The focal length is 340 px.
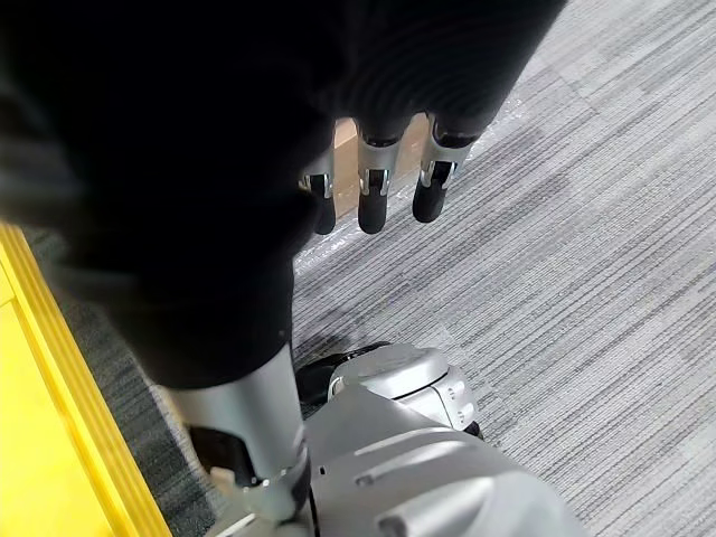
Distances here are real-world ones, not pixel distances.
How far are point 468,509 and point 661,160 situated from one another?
73.7 centimetres

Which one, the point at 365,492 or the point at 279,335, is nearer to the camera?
the point at 279,335

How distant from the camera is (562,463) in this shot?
49.6cm

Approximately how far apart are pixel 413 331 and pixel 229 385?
497mm

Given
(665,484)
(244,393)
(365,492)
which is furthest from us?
(665,484)

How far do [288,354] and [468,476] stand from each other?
0.344ft

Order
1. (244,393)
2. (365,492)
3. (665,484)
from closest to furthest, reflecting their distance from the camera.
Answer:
(244,393) → (365,492) → (665,484)

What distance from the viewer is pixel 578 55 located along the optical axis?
645mm

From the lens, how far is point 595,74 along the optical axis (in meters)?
0.63

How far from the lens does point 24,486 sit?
1.058ft

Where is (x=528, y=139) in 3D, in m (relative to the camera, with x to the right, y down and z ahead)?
(0.322, -0.252, 0.610)

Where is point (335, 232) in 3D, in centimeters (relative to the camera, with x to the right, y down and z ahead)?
(-2.5, -8.3, 59.3)

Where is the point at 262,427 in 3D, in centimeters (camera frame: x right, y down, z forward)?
(-2.0, 3.4, 7.8)

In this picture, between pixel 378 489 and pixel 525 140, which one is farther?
pixel 525 140

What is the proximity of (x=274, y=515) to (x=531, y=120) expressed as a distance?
72.4 cm

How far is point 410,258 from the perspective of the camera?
1.874 ft

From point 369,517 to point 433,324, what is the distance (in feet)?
1.47

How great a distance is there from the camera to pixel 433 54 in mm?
59

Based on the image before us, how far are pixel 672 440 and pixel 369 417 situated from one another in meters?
0.57

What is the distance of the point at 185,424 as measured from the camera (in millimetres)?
69

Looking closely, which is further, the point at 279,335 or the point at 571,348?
the point at 571,348

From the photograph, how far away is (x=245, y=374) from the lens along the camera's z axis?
0.07 meters

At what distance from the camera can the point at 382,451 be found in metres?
0.15
